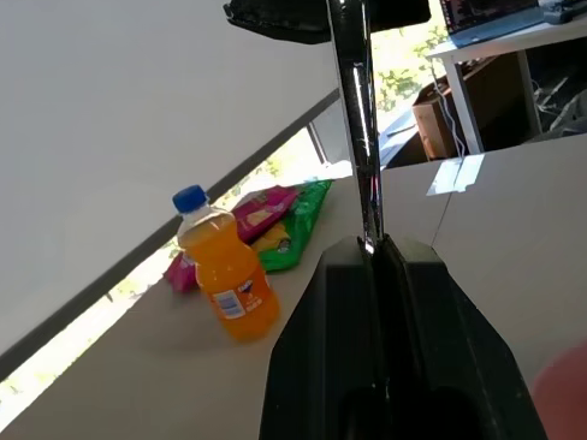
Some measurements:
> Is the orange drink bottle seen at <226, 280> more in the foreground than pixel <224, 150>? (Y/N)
Y
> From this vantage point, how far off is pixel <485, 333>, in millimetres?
65 mm
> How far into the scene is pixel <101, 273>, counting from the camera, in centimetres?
75.4 cm
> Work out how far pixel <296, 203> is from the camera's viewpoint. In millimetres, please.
670 mm
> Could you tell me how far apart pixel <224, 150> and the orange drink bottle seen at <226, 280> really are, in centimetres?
57.4 cm
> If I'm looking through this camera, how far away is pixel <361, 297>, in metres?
0.071 m
